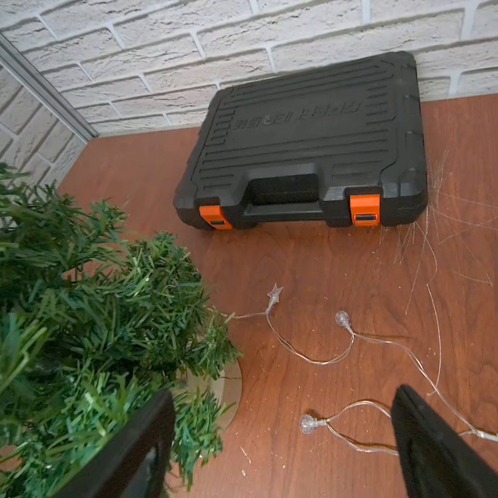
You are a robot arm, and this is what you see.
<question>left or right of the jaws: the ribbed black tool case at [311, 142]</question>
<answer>For the ribbed black tool case, it's right.</answer>
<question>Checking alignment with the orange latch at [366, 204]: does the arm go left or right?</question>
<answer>I'd say right.</answer>
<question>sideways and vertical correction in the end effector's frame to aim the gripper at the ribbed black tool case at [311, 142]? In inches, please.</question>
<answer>It's 1.3in right and 1.3in up in the gripper's frame.</answer>
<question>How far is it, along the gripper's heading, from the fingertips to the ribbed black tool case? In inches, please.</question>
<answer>13.4in more.</answer>
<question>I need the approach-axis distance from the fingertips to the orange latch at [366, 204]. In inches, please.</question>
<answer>10.3in along the approach axis.</answer>
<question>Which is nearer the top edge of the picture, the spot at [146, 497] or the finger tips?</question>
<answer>The finger tips are nearer the top of the picture than the spot at [146, 497].</answer>
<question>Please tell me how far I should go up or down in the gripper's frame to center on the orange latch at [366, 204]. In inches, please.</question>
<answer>The up/down move of the end effector in its own frame that lines it up with the orange latch at [366, 204] is 0.9in down.</answer>
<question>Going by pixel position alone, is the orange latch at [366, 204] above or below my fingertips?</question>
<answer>In the 2D image, the orange latch at [366, 204] is above the fingertips.</answer>
